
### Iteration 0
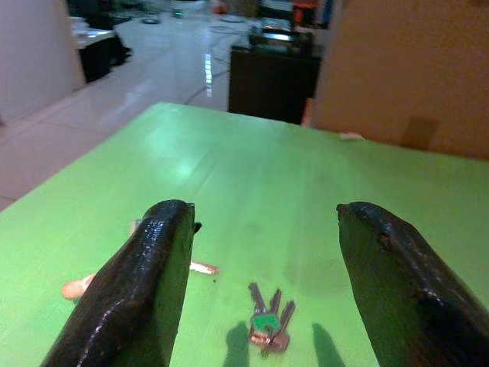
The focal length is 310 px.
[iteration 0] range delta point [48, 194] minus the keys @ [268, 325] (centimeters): 10.1

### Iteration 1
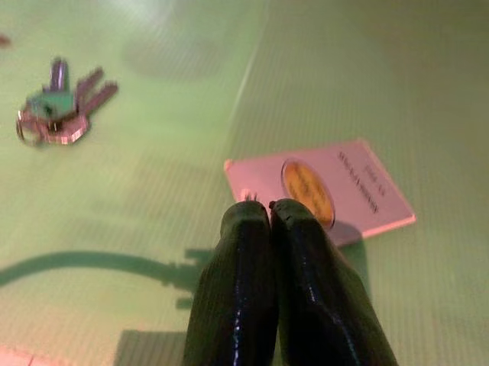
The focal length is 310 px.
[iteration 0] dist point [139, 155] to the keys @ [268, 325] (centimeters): 27.9
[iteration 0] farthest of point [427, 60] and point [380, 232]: point [427, 60]
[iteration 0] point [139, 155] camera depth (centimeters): 41.3
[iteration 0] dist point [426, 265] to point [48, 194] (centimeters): 36.6
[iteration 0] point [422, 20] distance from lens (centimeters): 40.8
